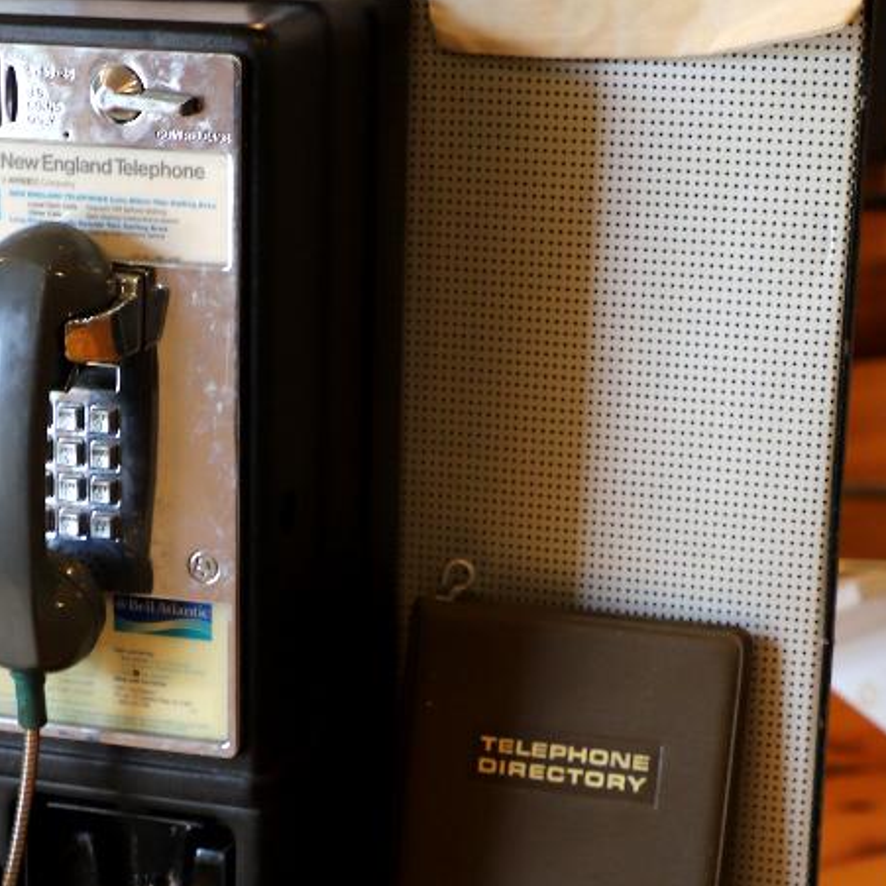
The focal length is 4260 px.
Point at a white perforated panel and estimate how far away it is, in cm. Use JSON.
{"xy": [517, 305], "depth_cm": 206.9}
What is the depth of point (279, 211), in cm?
193.8
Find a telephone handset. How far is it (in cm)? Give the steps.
Location: (57, 446)
Opposite edges: (40, 725), (71, 230)
Apparent size = sqrt((71 - 40)**2 + (725 - 230)**2) = 496 px
Physical size ~ 22.6 cm
Depth = focal length * physical size / apparent size = 4260 * 22.6 / 496 = 194.1 cm
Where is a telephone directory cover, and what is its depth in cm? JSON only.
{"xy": [562, 857], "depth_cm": 206.9}
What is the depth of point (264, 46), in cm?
190.0
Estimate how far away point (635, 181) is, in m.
2.020
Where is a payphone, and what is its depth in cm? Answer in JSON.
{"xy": [160, 533], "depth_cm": 197.7}
